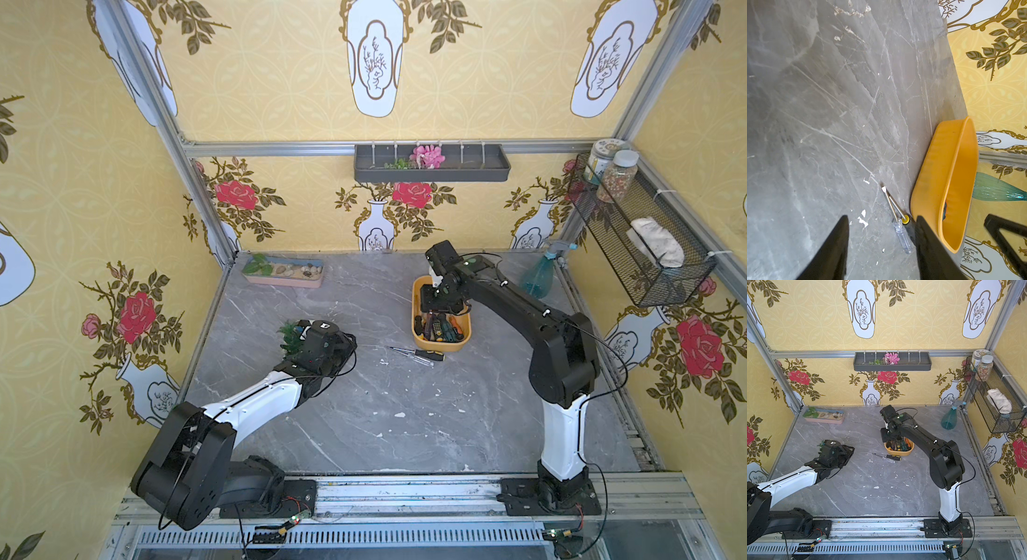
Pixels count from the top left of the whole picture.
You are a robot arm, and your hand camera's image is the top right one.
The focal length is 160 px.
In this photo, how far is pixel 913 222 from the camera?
28.5cm

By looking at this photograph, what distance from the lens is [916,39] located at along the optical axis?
290 millimetres

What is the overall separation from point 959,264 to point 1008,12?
2.381 feet

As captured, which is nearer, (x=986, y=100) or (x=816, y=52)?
(x=816, y=52)

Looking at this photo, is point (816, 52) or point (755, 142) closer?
point (755, 142)

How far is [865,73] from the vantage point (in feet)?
0.655

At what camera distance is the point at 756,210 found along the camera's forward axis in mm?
122

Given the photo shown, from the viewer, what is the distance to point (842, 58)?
17.3cm

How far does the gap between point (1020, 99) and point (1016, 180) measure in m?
0.387

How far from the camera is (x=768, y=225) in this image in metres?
0.129

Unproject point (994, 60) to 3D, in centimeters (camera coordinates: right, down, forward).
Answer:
(29.8, -20.7, 44.3)

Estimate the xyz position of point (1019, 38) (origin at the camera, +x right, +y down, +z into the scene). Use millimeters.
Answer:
(315, -227, 383)

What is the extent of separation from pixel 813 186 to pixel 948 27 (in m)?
0.475

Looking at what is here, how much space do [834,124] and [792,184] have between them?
68 millimetres

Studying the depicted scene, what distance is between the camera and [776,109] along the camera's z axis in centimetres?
12.7

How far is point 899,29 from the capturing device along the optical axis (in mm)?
248

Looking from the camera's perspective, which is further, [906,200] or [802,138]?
[906,200]

